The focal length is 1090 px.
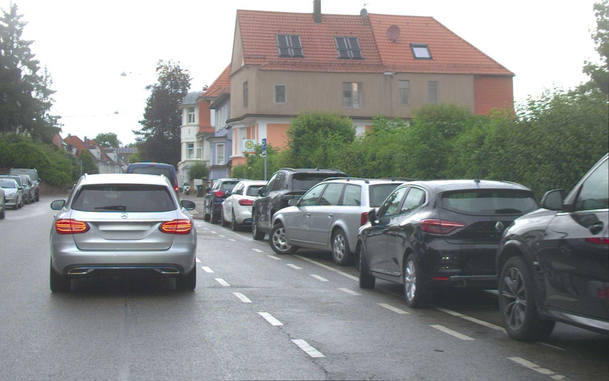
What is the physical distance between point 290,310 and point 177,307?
1193 millimetres

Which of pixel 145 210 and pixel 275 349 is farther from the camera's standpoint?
pixel 145 210

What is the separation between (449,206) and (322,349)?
354cm

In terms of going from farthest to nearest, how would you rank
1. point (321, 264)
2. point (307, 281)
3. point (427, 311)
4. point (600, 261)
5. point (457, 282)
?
point (321, 264), point (307, 281), point (457, 282), point (427, 311), point (600, 261)

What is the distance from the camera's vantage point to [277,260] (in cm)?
1786

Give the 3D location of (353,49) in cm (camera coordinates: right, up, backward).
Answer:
(340, 912, -7250)

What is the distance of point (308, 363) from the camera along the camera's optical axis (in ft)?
26.8

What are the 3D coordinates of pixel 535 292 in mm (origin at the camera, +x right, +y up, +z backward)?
(2005, -904, -9342)

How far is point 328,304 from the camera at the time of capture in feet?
38.6

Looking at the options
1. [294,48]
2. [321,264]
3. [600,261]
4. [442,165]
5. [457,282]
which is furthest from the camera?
[294,48]

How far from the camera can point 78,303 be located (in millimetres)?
11833

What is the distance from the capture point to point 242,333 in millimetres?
9592

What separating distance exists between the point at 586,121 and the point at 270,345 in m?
9.74

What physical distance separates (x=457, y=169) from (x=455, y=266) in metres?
12.9

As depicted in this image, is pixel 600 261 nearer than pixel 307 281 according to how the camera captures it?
Yes

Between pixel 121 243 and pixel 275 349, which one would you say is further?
pixel 121 243

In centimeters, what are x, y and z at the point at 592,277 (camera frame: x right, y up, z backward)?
(218, -67, -817)

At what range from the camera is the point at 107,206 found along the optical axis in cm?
1238

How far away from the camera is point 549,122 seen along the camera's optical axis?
60.8 ft

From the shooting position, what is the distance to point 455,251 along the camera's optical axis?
454 inches

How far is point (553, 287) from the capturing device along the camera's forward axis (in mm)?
8941

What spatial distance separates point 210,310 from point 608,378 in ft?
15.5

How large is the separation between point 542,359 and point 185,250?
516 centimetres
